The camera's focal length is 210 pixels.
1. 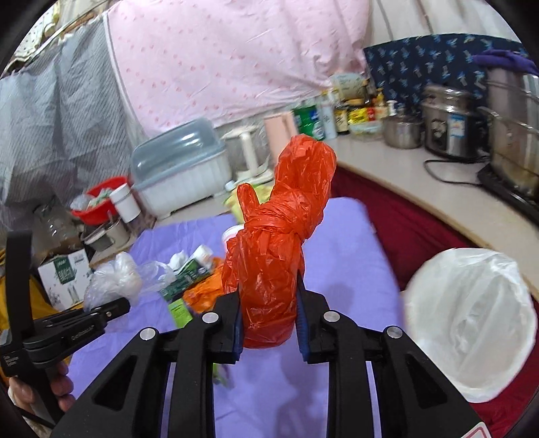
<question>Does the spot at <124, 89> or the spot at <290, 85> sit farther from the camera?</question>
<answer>the spot at <290, 85></answer>
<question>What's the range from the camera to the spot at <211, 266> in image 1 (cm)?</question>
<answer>~36 centimeters</answer>
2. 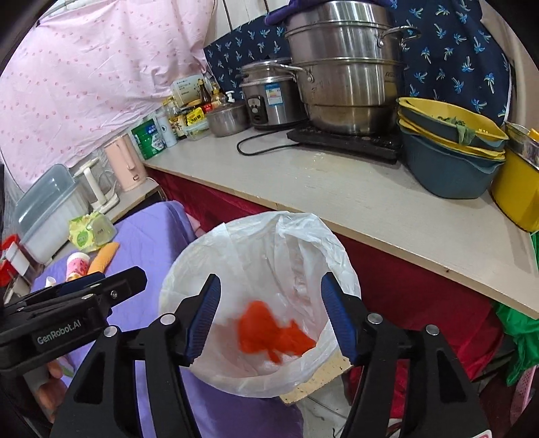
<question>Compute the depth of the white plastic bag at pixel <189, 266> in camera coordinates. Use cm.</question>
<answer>~31 centimeters</answer>
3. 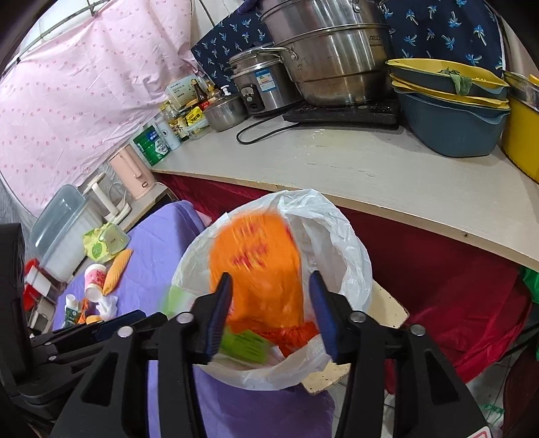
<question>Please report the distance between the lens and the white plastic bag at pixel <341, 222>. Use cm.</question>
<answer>~23 centimeters</answer>
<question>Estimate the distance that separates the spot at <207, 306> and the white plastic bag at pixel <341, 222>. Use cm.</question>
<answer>~19 centimeters</answer>
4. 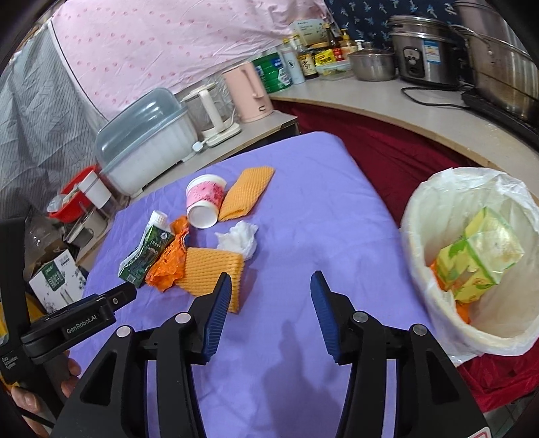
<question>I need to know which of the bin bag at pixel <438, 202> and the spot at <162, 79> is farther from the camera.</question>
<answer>the spot at <162, 79></answer>
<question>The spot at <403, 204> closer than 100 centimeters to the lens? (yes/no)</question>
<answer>yes</answer>
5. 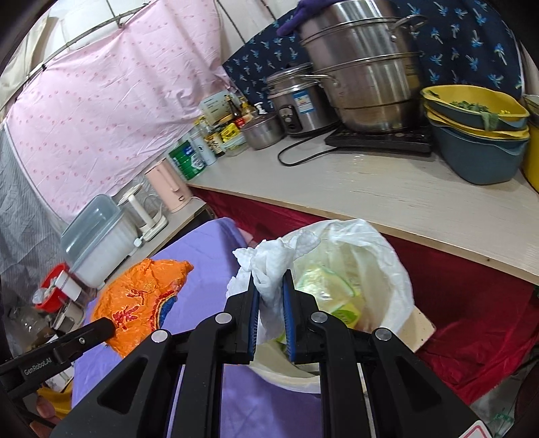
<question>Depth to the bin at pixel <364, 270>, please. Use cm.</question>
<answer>~31 centimeters</answer>
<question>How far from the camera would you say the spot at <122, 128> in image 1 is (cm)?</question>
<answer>~70 centimeters</answer>
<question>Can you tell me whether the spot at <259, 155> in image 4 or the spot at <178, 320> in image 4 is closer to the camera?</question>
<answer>the spot at <178, 320> in image 4</answer>
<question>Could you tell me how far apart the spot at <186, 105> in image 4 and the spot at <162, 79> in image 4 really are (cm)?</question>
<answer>~23 centimeters</answer>
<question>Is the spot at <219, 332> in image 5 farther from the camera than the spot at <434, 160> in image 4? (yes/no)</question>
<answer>no</answer>
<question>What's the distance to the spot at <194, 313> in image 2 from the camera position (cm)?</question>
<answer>~8 centimeters</answer>
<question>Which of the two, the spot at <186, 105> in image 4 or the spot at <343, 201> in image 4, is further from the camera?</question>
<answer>the spot at <186, 105> in image 4</answer>
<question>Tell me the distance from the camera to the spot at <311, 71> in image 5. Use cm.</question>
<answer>~54 centimeters</answer>
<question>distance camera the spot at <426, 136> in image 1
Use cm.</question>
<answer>~56 centimeters</answer>
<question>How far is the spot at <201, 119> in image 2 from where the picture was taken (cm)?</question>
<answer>~94 centimeters</answer>
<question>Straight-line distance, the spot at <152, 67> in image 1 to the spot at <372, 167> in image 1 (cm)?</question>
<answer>~98 centimeters</answer>
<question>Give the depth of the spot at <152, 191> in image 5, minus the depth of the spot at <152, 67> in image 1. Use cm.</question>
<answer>39 centimeters</answer>
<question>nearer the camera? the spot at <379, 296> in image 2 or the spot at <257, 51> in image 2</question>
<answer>the spot at <379, 296> in image 2</answer>
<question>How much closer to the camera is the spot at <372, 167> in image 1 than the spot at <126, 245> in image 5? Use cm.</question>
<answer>19 centimeters</answer>
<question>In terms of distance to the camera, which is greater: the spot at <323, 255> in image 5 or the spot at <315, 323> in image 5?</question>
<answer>the spot at <323, 255> in image 5</answer>
